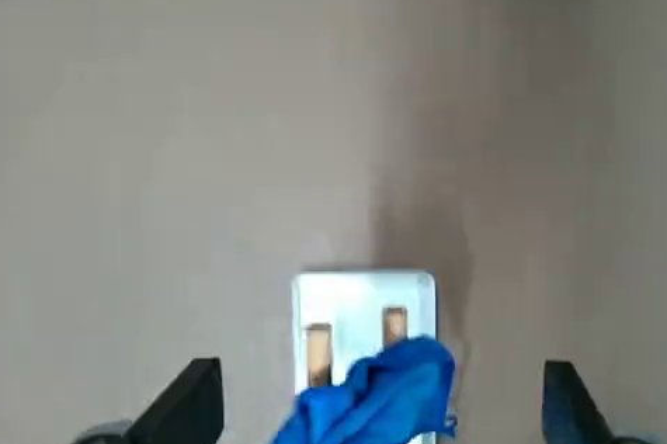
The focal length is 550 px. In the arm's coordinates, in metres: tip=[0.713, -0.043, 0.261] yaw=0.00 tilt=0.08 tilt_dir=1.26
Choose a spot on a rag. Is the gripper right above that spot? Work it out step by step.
Rag: at (357, 430)
Spot straight below the gripper: (402, 239)
Gap right in the image ~ -0.021 m
Gap up in the image ~ -0.074 m
Image right, in the arm's axes = (cos(yaw), sin(yaw)) = (cos(0.00), sin(0.00)) = (1.000, 0.000)
Image up, in the arm's axes = (-sin(yaw), cos(yaw)) = (0.000, 1.000)
Move = gap right * image right + gap up * image up = -0.021 * (1.000, 0.000) + (-0.074) * (0.000, 1.000) = (-0.021, -0.074) m
Goal = tip + move = (0.713, -0.043) + (-0.021, -0.074) = (0.692, -0.117) m
Distance to move = sqrt((-0.021)**2 + (-0.074)**2) = 0.077 m
Lined up (within 0.02 m)? 0.077 >= 0.02, so no
